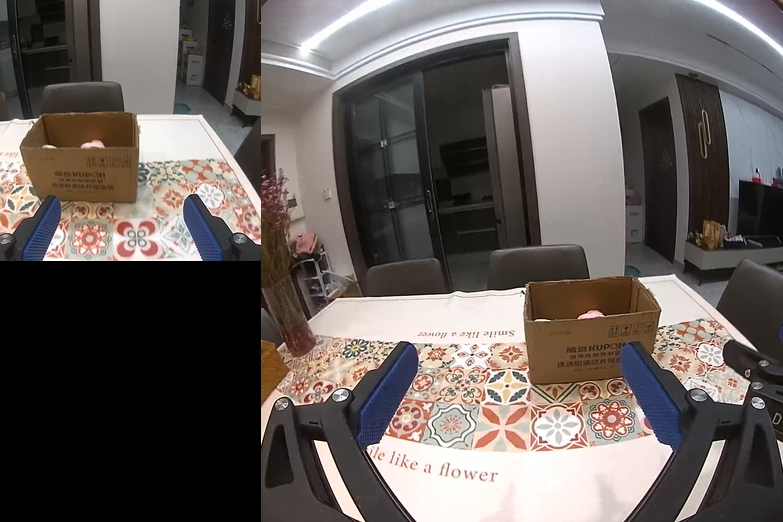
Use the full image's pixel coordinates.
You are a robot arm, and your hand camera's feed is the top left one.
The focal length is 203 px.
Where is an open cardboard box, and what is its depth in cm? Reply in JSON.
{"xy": [85, 169], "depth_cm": 38.0}
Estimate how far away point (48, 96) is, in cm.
85.4
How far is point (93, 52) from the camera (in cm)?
142.7
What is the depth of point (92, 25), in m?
1.317
